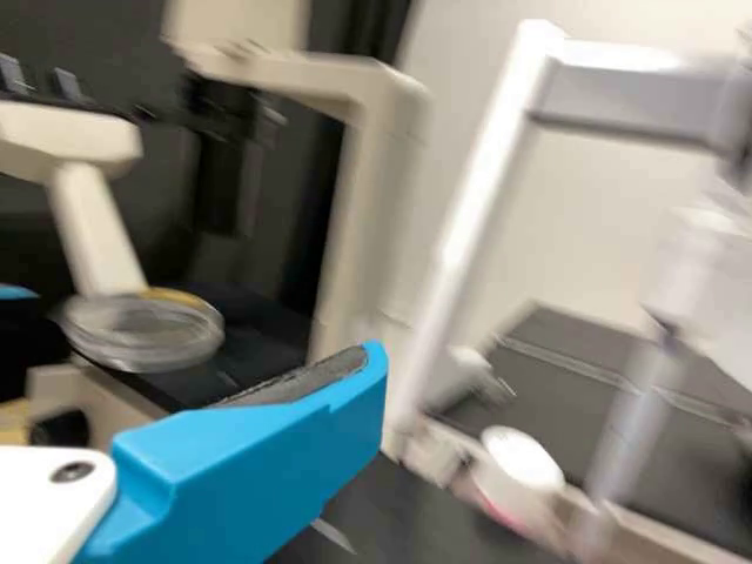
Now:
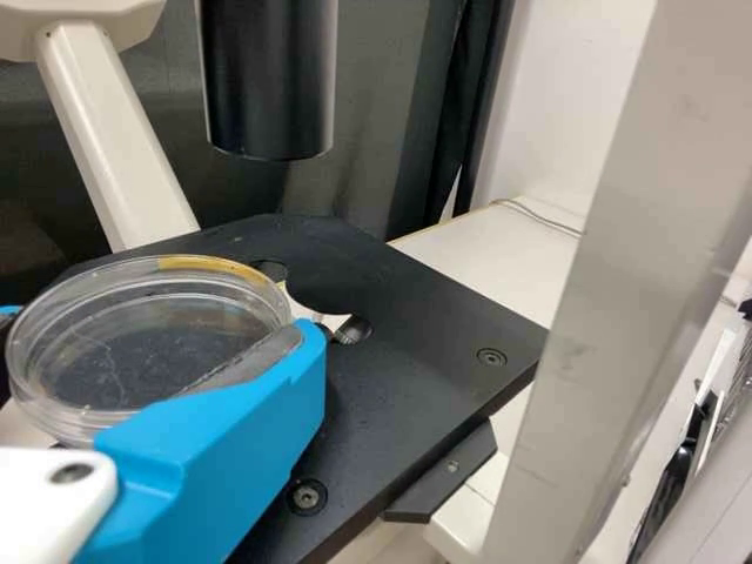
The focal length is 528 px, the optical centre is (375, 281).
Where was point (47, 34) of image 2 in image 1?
[60, 166]
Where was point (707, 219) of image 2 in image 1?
[357, 234]
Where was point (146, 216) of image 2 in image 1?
[113, 275]
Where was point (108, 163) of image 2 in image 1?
[92, 243]
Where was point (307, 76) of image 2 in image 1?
[230, 195]
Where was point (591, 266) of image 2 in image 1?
[331, 253]
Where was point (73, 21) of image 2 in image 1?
[77, 161]
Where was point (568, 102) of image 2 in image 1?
[409, 239]
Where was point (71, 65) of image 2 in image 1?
[74, 185]
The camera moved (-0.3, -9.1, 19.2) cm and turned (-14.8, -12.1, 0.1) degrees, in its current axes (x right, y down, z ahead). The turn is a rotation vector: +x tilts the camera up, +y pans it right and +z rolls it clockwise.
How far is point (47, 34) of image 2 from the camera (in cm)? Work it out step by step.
Match in image 1: (60, 166)
Lens distortion: small
Without the rotation = (60, 166) rotated by (14.8, 12.1, -0.1) degrees = (176, 31)
Disparity in x = 176 - 47 = 129 px
Pixels from centre = 176 - 375 = -199 px
Depth = (focal length * move right - pixels from centre * move ahead) / disparity = (528 * (-0.3) - (-199) * 19.2) / 129 = (-158.4 - (-3820.8)) / 129 = 3662.4 / 129 = 28.4 cm
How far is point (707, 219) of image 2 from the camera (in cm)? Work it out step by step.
Match in image 1: (357, 234)
Lens distortion: small
Without the rotation = (357, 234) rotated by (14.8, 12.1, -0.1) degrees = (472, 87)
Disparity in x = 472 - 707 = -235 px
Pixels from centre = 472 - 375 = 97 px
Depth = (focal length * move right - pixels from centre * move ahead) / disparity = (528 * (-0.3) - 97 * 19.2) / (-235) = (-158.4 - 1862.4) / (-235) = -2020.8 / (-235) = 8.6 cm
